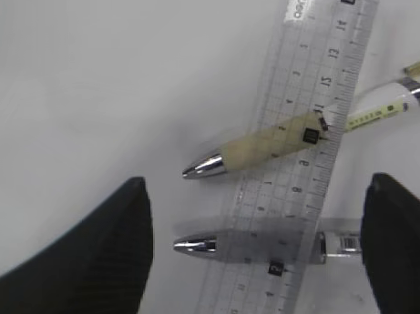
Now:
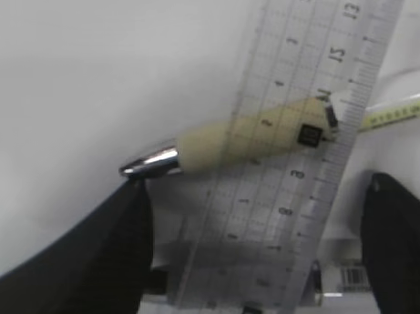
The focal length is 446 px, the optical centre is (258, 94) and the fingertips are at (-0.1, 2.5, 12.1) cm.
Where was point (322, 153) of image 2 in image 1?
[319, 148]
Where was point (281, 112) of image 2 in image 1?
[291, 120]
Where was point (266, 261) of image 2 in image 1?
[285, 226]
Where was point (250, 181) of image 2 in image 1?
[272, 169]
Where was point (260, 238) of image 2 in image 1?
[280, 209]
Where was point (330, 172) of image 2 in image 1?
[326, 161]
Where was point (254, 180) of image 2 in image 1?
[274, 168]
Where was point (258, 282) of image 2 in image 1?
[279, 242]
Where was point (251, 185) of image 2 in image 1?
[272, 172]
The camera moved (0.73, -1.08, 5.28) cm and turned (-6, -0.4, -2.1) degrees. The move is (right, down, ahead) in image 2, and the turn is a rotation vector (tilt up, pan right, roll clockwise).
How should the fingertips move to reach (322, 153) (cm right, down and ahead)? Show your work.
Match in image 1: (319, 148)
Lens distortion: small
Without the rotation = (319, 148) rotated by (6, 0.4, 2.1) degrees = (321, 103)
Disparity in y = 103 - 153 = -50 px
Pixels from centre = 103 - 94 = 9 px
Depth = (focal length · move down - pixels from centre · move ahead) / disparity = (446 · (-1.08) - 9 · 5.28) / (-50) = (-481.68 - 47.52) / (-50) = -529.2 / (-50) = 10.6 cm
Right of the camera = (x - centre x) · depth / focal length = (322 - 258) · 10.6 / 446 = 1.5 cm
Down from the camera = (y - centre y) · depth / focal length = (153 - 94) · 10.6 / 446 = 1.4 cm
Offset = (right, down, depth) - fingertips = (1.5, 1.4, 10.6) - (-0.1, 2.5, 12.1) = (1.6, -1.1, -1.5) cm
If I closed now, would that point be between the fingertips? maybe
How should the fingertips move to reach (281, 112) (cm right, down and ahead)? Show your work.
Match in image 1: (291, 120)
Lens distortion: small
Without the rotation = (291, 120) rotated by (6, 0.4, 2.1) degrees = (294, 75)
Disparity in y = 75 - 112 = -37 px
Pixels from centre = 75 - 94 = -19 px
Depth = (focal length · move down - pixels from centre · move ahead) / disparity = (446 · (-1.08) - (-19) · 5.28) / (-37) = (-481.68 - (-100.32)) / (-37) = -381.36 / (-37) = 10.3 cm
Right of the camera = (x - centre x) · depth / focal length = (281 - 258) · 10.3 / 446 = 0.5 cm
Down from the camera = (y - centre y) · depth / focal length = (112 - 94) · 10.3 / 446 = 0.4 cm
Offset = (right, down, depth) - fingertips = (0.5, 0.4, 10.3) - (-0.1, 2.5, 12.1) = (0.6, -2.1, -1.8) cm
If I closed now, would that point be between the fingertips? no
